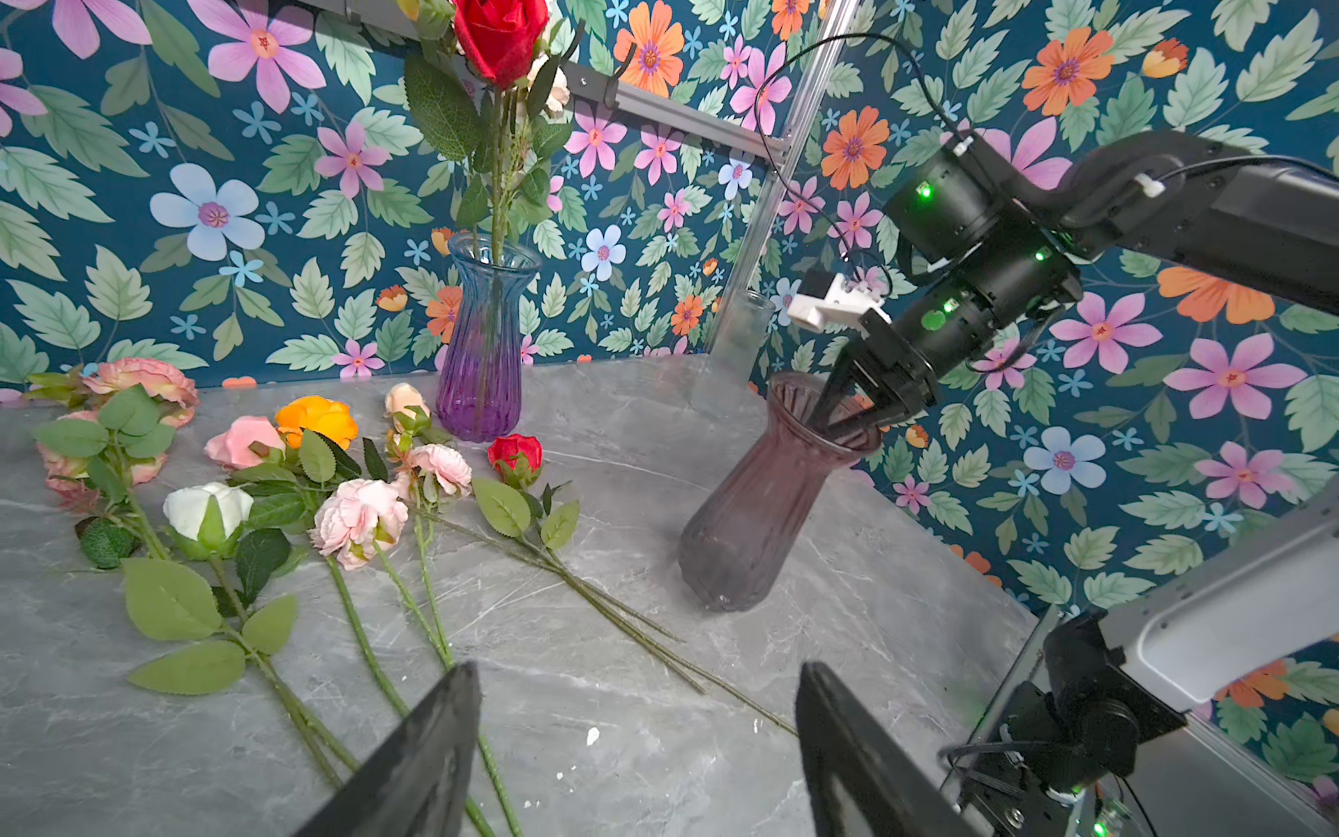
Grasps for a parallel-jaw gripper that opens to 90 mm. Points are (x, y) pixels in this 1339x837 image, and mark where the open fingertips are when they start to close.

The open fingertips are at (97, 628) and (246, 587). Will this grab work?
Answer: Yes

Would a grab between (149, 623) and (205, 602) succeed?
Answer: No

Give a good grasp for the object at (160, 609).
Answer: [[113, 633], [233, 589]]

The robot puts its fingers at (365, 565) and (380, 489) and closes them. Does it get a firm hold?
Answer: Yes

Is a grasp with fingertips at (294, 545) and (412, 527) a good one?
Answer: Yes

